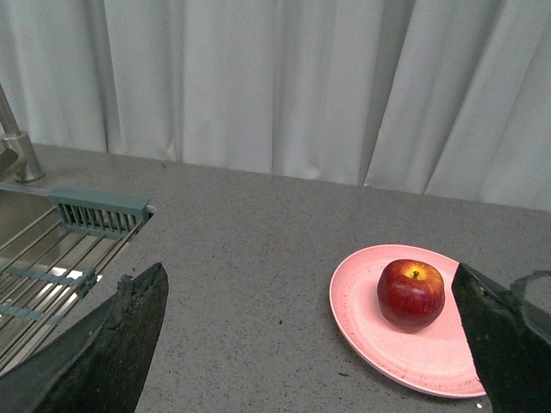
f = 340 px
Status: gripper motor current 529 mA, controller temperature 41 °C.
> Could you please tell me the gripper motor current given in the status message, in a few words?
529 mA
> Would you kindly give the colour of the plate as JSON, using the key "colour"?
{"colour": "pink"}
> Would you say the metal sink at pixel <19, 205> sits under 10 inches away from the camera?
no
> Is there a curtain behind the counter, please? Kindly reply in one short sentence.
Yes, a curtain hangs behind the counter.
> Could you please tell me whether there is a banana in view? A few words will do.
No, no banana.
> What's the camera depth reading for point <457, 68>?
22.9 inches
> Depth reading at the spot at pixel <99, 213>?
25.8 inches
